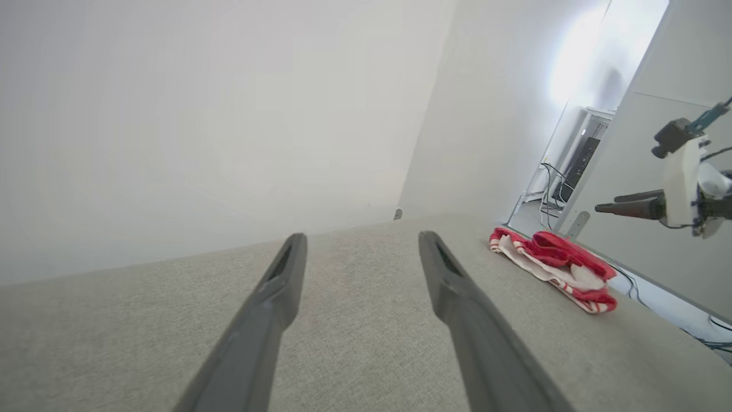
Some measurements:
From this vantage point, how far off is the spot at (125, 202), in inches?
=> 14.0 inches
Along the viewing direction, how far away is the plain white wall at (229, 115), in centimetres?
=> 39.3 centimetres
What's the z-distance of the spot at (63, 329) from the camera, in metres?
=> 0.194 metres
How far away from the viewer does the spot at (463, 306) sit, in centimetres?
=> 7.3 centimetres
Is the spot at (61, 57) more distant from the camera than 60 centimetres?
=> No
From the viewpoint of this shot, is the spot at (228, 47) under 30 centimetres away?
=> No
